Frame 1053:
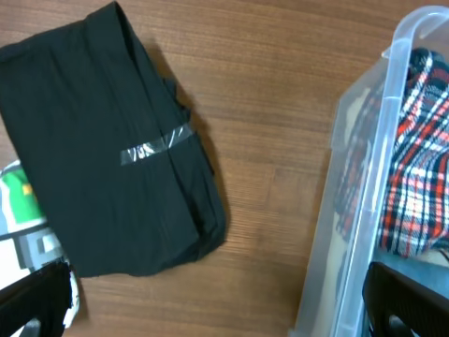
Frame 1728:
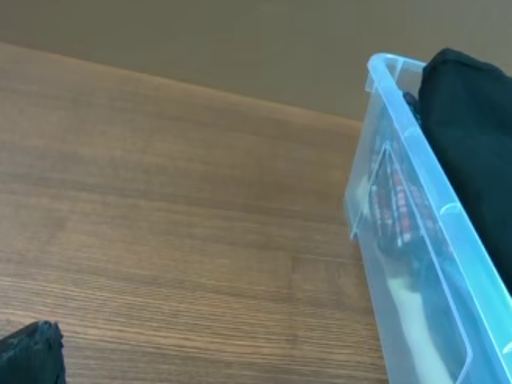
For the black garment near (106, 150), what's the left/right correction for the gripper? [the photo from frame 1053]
left by 10.7 centimeters
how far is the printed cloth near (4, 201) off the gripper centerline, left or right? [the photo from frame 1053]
left by 20.8 centimeters
